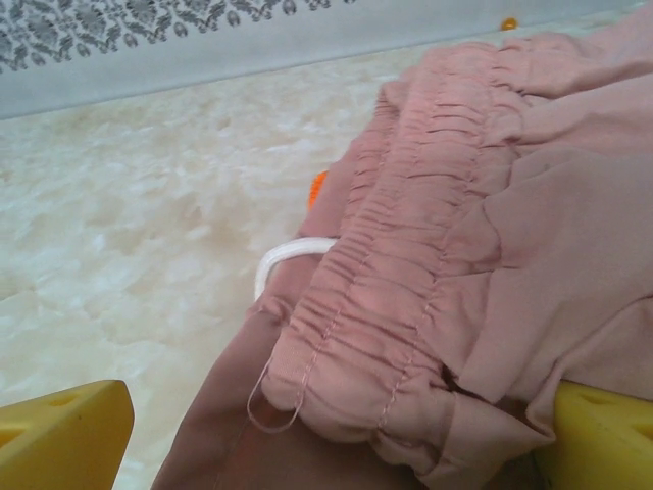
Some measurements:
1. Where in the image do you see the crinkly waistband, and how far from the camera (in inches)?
<408, 265>, 3.8 inches
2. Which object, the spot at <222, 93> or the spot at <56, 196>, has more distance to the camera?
the spot at <222, 93>
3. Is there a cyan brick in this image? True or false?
false
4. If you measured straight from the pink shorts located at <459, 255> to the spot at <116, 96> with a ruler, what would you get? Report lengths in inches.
19.2 inches
